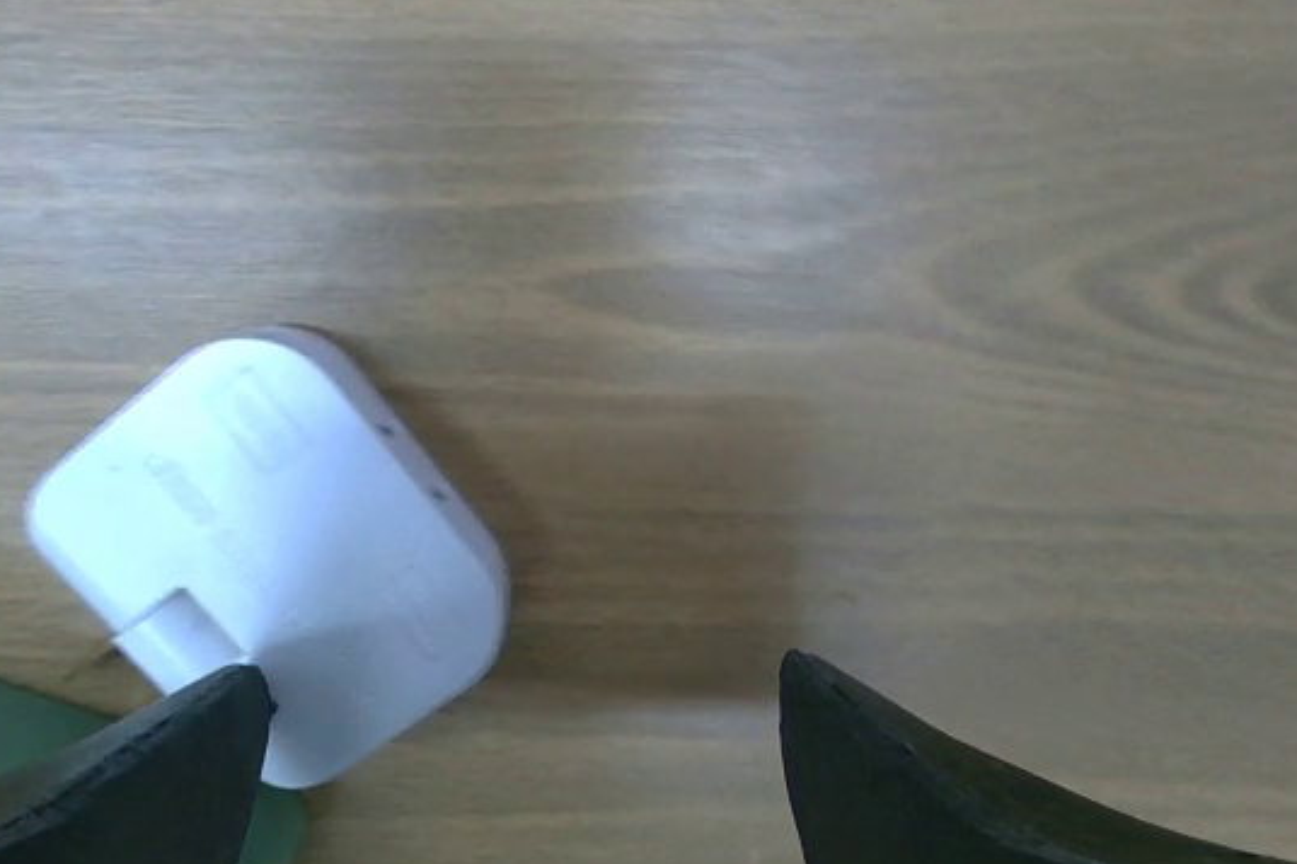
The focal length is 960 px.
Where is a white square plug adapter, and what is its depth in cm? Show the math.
Pixel: (250, 514)
Edges: (143, 393), (413, 722)
Size in the image = √((413 - 143)² + (722 - 393)²) = 426 px
Physical size ≈ 6.5 cm
Depth = focal length · physical size / size in the image = 960 · 6.5 / 426 = 14.6 cm
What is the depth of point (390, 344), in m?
0.151
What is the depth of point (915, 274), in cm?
14.9
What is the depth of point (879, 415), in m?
0.157
